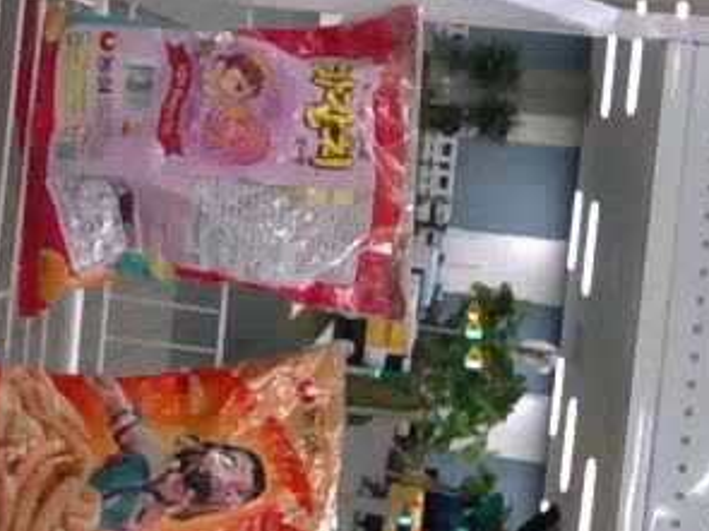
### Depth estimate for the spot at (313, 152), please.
50.5cm

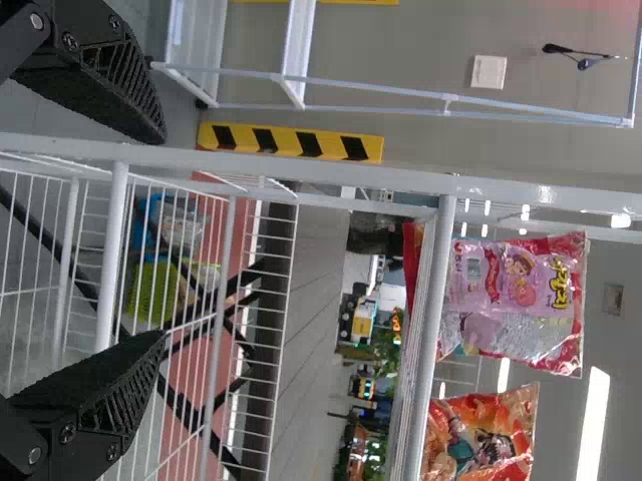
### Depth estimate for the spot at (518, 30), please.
147.8cm

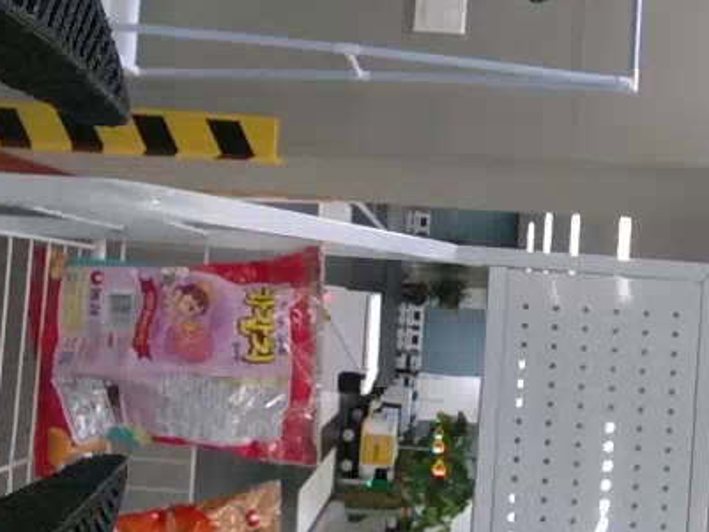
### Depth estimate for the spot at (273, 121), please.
166.3cm

